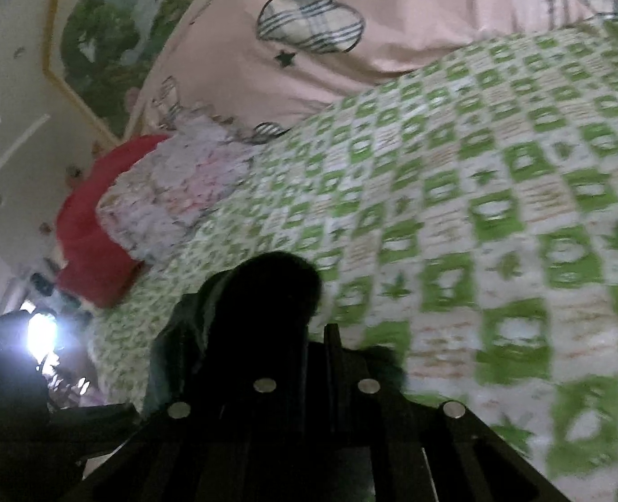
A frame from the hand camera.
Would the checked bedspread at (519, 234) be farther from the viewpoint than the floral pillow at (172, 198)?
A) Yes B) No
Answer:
B)
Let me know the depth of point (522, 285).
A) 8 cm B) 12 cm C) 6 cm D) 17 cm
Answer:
B)
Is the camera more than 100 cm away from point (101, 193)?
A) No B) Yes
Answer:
A)
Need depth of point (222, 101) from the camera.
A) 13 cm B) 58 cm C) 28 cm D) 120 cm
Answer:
B)
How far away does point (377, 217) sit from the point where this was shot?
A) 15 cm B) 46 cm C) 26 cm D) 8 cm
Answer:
C)
